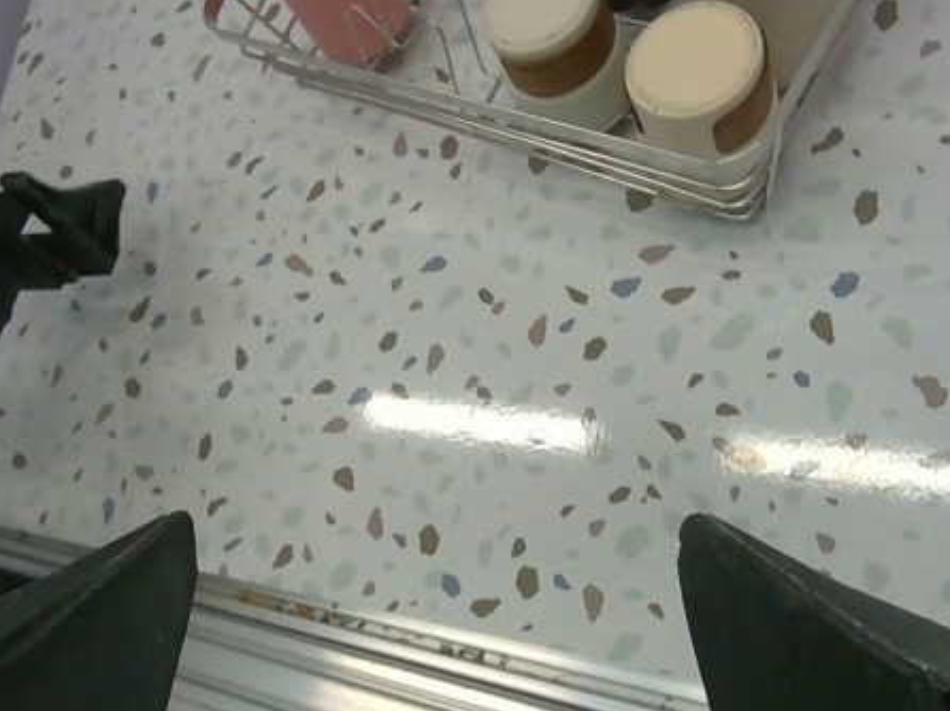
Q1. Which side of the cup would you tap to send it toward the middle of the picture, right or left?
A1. Right.

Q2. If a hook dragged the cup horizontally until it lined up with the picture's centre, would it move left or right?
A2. Left.

